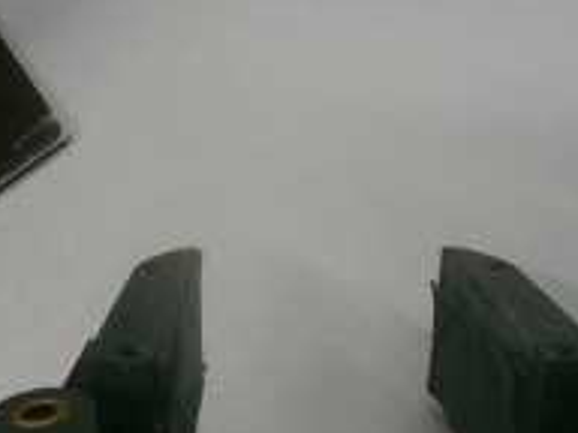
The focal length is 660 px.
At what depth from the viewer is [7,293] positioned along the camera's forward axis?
0.163 metres

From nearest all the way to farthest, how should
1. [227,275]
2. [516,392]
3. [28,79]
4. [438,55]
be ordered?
[516,392]
[227,275]
[438,55]
[28,79]

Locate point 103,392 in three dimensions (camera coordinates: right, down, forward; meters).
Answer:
(-0.020, 0.019, 0.069)

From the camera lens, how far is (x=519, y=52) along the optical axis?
0.519 ft

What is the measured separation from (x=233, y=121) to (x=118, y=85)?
4.9cm

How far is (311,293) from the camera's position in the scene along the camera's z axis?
0.442ft

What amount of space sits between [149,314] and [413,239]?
7.0cm

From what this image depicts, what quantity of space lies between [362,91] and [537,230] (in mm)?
59

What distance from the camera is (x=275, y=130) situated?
168 mm

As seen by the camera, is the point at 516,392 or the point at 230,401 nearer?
the point at 516,392

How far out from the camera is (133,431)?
0.070 meters

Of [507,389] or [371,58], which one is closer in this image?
[507,389]

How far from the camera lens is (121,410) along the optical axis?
0.069 meters

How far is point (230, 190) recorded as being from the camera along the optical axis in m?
0.160

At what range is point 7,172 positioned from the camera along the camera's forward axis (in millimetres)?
189

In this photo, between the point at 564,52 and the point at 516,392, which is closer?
the point at 516,392

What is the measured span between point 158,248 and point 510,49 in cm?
9.6

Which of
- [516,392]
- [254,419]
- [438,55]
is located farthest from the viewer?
[438,55]

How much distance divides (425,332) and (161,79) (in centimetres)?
11.8

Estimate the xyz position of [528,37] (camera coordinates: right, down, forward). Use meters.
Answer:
(0.056, -0.042, 0.160)

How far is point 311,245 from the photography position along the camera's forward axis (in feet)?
0.467

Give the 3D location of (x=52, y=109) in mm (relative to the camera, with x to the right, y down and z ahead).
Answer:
(-75, -34, 208)
